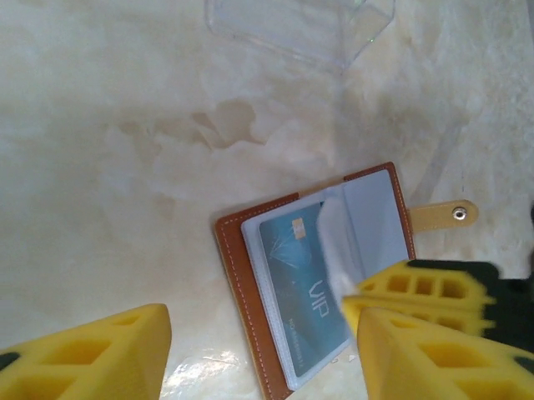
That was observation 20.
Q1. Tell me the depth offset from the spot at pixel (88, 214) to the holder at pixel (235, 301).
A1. 0.03m

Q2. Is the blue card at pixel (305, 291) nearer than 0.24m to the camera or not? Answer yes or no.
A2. yes

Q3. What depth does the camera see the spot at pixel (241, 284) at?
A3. 0.17m

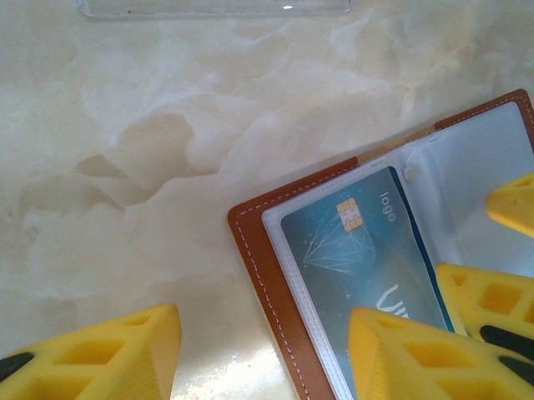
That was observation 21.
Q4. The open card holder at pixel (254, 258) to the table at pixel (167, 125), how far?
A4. 0.06m

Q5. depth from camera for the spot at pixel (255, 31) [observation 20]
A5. 0.20m

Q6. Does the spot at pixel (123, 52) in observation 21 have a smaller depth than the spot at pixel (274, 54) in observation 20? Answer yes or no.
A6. yes

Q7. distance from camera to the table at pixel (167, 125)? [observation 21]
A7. 0.12m

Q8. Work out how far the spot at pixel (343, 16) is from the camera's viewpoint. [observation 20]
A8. 0.25m

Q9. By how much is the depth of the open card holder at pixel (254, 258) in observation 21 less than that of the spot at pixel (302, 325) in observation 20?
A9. 0.06m

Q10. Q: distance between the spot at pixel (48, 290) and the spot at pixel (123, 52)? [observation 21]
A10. 0.08m

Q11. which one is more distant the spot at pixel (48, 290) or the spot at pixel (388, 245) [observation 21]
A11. the spot at pixel (388, 245)

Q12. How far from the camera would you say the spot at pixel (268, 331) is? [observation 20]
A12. 0.17m

